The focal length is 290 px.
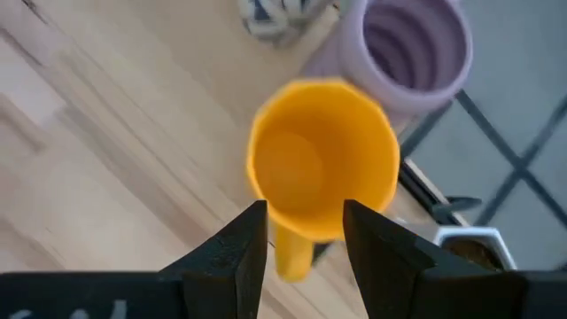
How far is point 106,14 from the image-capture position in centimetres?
36.5

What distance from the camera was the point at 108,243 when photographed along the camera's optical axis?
338 millimetres

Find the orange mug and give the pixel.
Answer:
[323,159]

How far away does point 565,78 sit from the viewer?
52.39 inches

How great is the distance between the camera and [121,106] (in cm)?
35.8

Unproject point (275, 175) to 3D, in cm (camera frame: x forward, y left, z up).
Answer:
(24.3, 0.5, -1.3)

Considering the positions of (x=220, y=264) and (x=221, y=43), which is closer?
(x=220, y=264)

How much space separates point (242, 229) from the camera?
80 millimetres

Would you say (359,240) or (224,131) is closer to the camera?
(359,240)

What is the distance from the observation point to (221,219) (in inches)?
14.61

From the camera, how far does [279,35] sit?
0.237 m

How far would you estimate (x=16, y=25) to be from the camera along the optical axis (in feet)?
1.118

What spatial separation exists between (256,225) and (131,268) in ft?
1.080

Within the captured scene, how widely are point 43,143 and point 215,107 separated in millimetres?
244

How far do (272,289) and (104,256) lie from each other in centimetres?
20.8

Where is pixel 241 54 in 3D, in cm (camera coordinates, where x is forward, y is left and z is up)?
(24.9, 3.5, 9.2)

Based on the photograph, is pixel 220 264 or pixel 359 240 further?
pixel 359 240

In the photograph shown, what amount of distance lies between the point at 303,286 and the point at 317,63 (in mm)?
294
